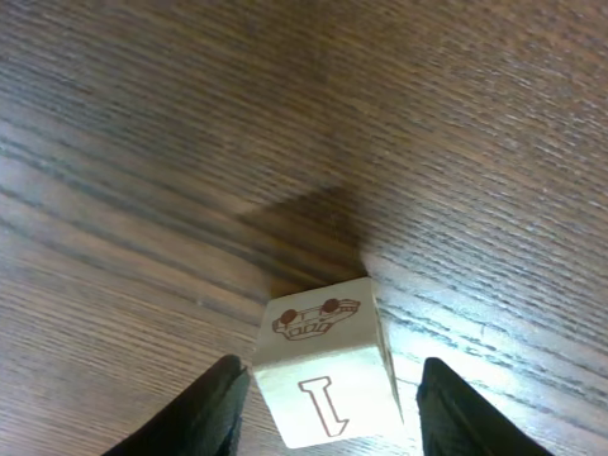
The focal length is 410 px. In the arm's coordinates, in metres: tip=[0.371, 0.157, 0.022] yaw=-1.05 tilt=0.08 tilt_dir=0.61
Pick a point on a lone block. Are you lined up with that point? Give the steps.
Lone block: pixel (323, 371)
Going straight down, the gripper lands at: (328, 377)
Offset right in the image ~ -0.001 m
Offset up in the image ~ 0.003 m
Image right, in the arm's axes = (cos(yaw), sin(yaw)) = (cos(-1.05), sin(-1.05)) = (0.498, -0.867)
Image up, in the arm's axes = (-sin(yaw), cos(yaw)) = (0.867, 0.498)
Move = offset right * image right + offset up * image up = -0.001 * (0.498, -0.867) + 0.003 * (0.867, 0.498) = (0.002, 0.002) m
Target = tip + move = (0.371, 0.157) + (0.002, 0.002) = (0.373, 0.159) m
Distance to move = sqrt(0.002**2 + 0.002**2) = 0.003 m
Lined up (within 0.02 m)? 0.003 < 0.02, so yes
